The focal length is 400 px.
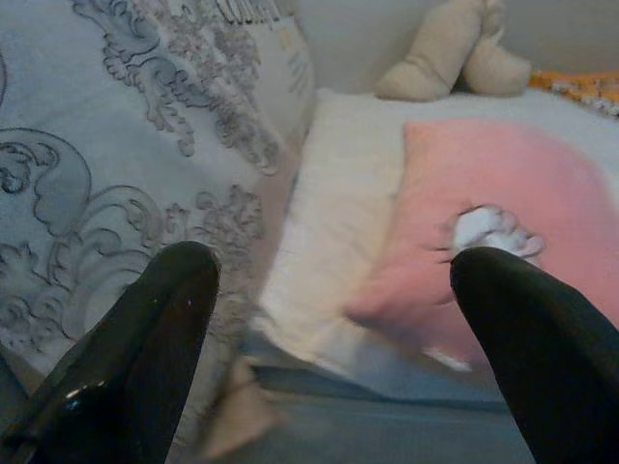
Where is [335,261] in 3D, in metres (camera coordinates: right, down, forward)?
(0.027, 0.035, 0.504)

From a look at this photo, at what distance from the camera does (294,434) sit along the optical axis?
0.447 m

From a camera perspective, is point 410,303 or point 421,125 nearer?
point 410,303

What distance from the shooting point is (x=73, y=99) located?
27.3 centimetres

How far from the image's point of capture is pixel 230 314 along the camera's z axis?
0.388 m

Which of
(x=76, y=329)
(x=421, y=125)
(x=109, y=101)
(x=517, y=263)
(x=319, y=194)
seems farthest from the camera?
(x=319, y=194)

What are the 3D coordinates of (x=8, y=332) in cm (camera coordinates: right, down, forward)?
(-16.7, 5.3, 21.4)

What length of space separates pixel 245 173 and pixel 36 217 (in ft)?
0.814

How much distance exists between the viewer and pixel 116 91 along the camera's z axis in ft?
1.013

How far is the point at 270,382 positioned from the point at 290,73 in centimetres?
62.2

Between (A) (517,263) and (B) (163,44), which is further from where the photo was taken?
(B) (163,44)

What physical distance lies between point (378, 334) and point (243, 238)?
0.180m

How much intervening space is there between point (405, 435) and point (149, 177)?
1.225 ft

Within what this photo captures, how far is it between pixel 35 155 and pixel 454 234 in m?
0.310

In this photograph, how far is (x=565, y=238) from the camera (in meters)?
0.339

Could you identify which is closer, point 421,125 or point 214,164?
point 214,164

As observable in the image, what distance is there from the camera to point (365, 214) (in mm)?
608

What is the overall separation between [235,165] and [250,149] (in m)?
0.054

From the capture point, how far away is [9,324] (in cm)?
21.2

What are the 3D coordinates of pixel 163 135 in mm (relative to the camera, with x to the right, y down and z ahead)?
(-131, -86, 343)

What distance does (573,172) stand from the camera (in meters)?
0.426

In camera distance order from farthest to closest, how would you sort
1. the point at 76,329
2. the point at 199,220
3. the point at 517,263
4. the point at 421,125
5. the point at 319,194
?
the point at 319,194
the point at 421,125
the point at 199,220
the point at 76,329
the point at 517,263

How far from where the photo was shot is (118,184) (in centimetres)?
28.5
